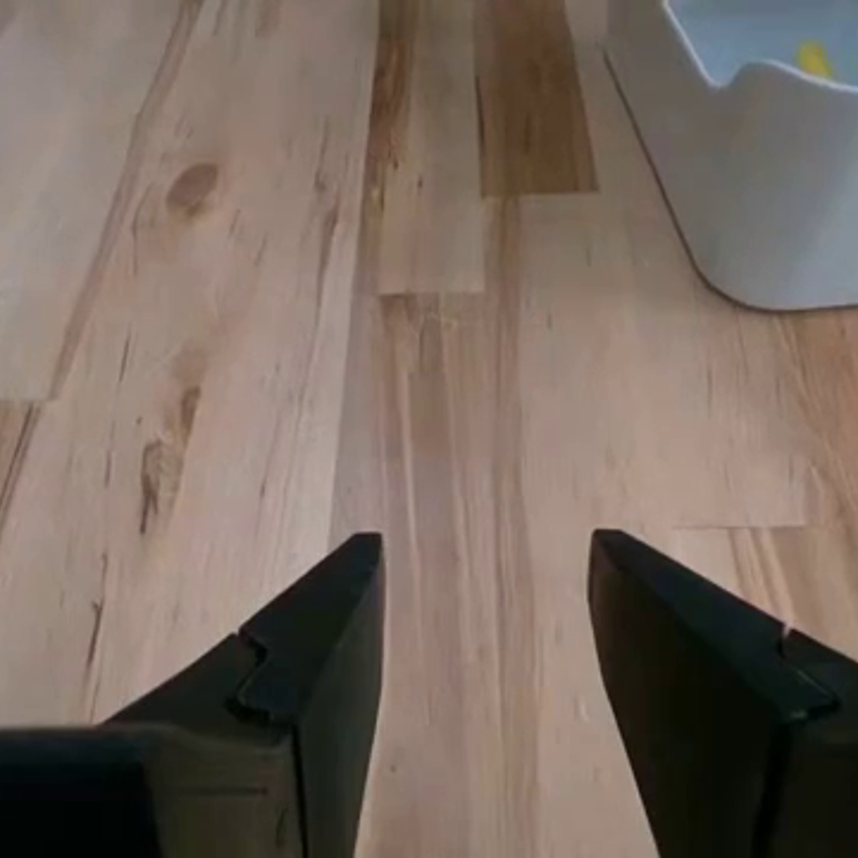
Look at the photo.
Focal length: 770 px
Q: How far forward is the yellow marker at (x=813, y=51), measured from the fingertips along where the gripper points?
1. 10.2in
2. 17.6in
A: 1
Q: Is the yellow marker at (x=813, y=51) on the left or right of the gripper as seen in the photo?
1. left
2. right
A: 2
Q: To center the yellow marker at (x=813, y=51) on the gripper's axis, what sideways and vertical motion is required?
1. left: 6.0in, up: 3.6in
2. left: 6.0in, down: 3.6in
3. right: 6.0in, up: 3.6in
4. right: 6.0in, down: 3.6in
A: 3
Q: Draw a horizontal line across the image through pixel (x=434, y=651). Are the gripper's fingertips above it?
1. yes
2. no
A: 1
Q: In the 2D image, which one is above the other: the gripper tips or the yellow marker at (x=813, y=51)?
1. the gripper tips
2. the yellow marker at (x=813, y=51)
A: 2
